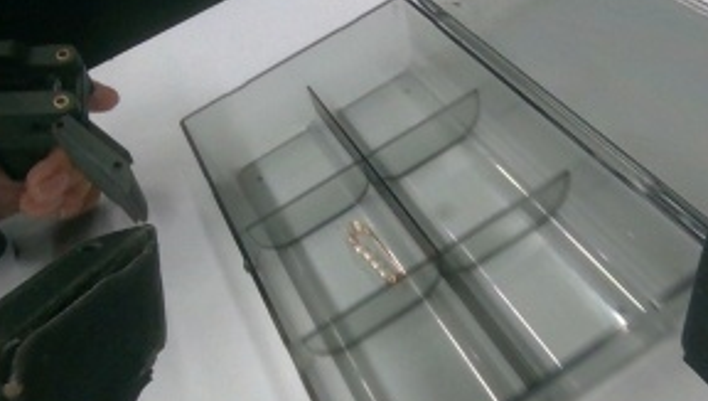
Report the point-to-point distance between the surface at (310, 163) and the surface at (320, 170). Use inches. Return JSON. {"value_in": 0.3}
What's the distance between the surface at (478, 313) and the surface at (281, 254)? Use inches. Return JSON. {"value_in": 3.6}
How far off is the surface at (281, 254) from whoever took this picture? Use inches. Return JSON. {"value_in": 9.5}
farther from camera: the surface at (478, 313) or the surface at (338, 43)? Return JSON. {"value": "surface at (338, 43)"}
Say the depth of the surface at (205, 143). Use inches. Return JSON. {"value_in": 10.0}
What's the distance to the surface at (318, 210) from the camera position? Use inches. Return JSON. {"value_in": 9.3}
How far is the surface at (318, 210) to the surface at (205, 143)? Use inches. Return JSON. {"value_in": 2.5}
